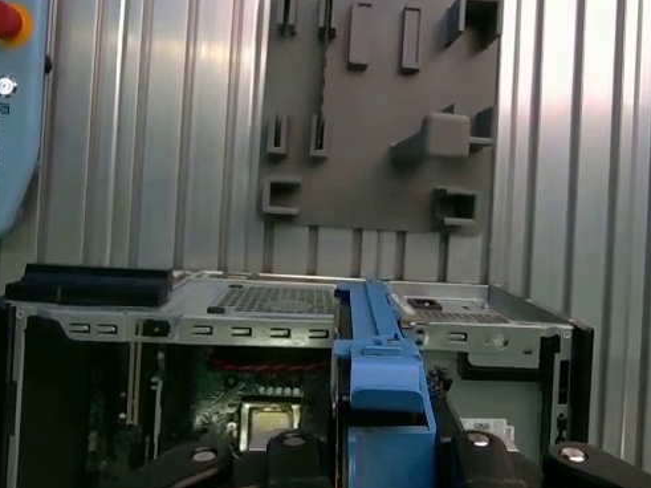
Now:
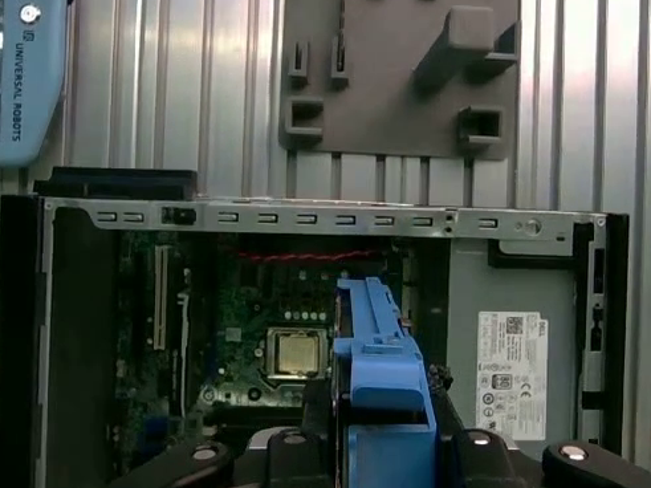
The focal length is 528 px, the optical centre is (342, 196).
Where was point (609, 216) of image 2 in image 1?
[575, 329]
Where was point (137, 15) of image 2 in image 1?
[116, 84]
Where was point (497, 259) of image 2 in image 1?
[466, 370]
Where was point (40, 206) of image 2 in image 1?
[11, 314]
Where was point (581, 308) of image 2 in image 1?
[546, 418]
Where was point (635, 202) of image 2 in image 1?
[605, 274]
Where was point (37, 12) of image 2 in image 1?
[14, 84]
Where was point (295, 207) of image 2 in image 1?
[268, 321]
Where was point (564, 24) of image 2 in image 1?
[540, 102]
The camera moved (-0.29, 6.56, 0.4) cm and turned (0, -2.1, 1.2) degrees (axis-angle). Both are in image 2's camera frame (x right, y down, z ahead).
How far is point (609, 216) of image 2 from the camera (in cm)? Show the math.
Same point in image 1: (575, 329)
Lens distortion: small
Without the rotation = (575, 329) rotated by (0, 2.1, -1.2) degrees = (601, 326)
Shift in y = 326 − 216 = 110 px
Pixels from centre = 326 − 196 = 130 px
Depth = (focal length × move down − pixels from centre × move ahead) / shift = (528 × 6.56 − 130 × 0.4) / 110 = (3463.68 − 52) / 110 = 3411.68 / 110 = 31.0 cm
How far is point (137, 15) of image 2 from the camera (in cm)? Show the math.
Same point in image 1: (116, 84)
Lens distortion: small
Without the rotation = (116, 84) rotated by (0, 2.1, -1.2) degrees = (136, 90)
Shift in y = 90 − 15 = 75 px
Pixels from centre = 90 − 196 = -106 px
Depth = (focal length × move down − pixels from centre × move ahead) / shift = (528 × 6.56 − (-106) × 0.4) / 75 = (3463.68 − (-42.4)) / 75 = 3506.08 / 75 = 46.7 cm
